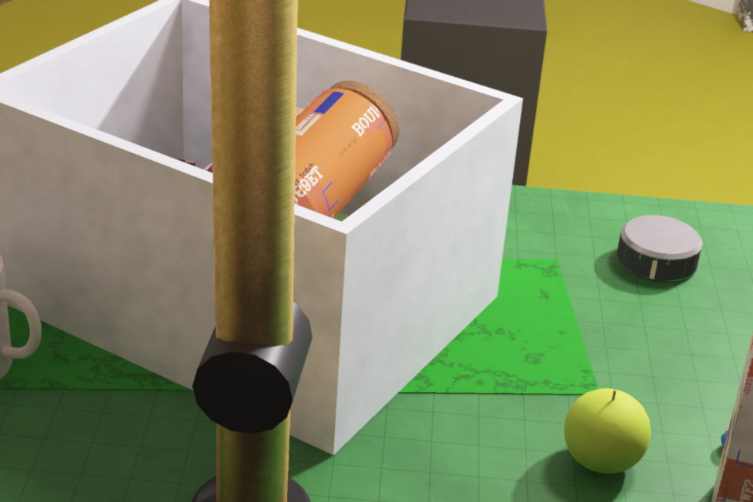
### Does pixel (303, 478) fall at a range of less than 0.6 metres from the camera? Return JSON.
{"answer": false}

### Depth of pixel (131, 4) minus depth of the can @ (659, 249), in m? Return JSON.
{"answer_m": 2.72}

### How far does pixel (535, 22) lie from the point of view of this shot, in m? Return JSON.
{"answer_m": 2.86}

